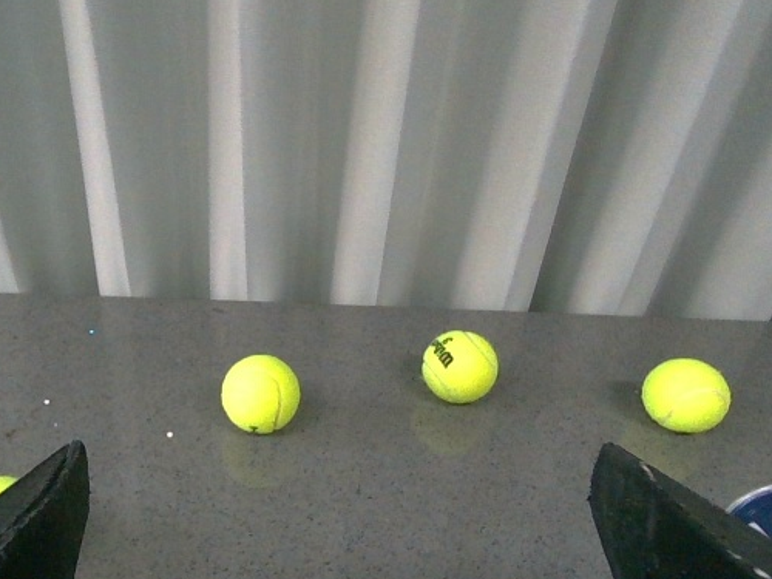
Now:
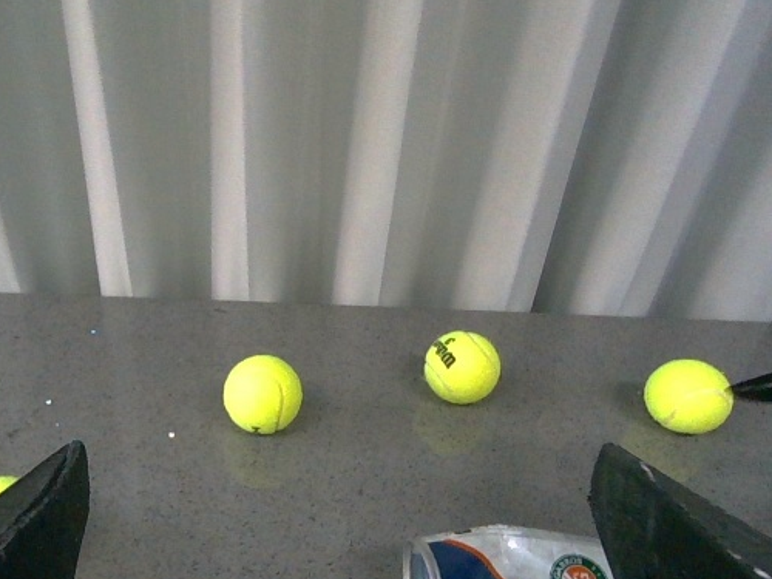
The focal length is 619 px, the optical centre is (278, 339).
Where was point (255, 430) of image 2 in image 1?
[253, 429]
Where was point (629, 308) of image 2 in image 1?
[627, 307]
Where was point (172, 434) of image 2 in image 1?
[170, 434]
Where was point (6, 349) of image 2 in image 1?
[5, 350]
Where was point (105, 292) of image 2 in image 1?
[104, 292]
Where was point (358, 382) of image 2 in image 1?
[357, 381]
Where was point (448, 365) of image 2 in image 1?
[446, 364]
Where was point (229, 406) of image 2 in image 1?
[227, 406]
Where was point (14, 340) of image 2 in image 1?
[13, 340]
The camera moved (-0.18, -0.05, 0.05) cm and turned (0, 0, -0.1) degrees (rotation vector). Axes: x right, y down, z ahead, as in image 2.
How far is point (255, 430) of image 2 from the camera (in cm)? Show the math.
Match in image 1: (253, 429)
Lens distortion: small
With the camera's turn undone = (253, 429) rotated by (0, 0, 0.1) degrees = (253, 429)
Parallax in x = 253 - 255 = -2 px, too small to triangulate
Depth by eye ~ 52.4 cm
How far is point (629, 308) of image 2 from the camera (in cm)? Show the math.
Match in image 1: (627, 307)
Lens distortion: small
With the camera's turn undone = (627, 307) rotated by (0, 0, 0.1) degrees = (627, 308)
Parallax in x = 627 - 629 = -2 px, too small to triangulate
Depth by eye ~ 75.8 cm
